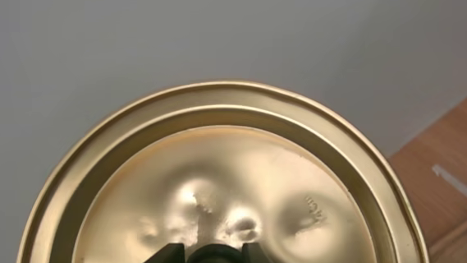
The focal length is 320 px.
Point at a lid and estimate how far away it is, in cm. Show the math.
Position in the image: (231, 163)
Edge pixels: (42, 192), (422, 239)
Apparent size = √((422 − 42)² + (239 − 192)²) = 383 px
Actual size ≈ 15.9 cm
Depth = focal length × actual size / apparent size = 320 × 15.9 / 383 = 13.3 cm
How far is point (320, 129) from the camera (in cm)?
13.6
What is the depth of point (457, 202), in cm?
45.0
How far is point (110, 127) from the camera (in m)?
0.141
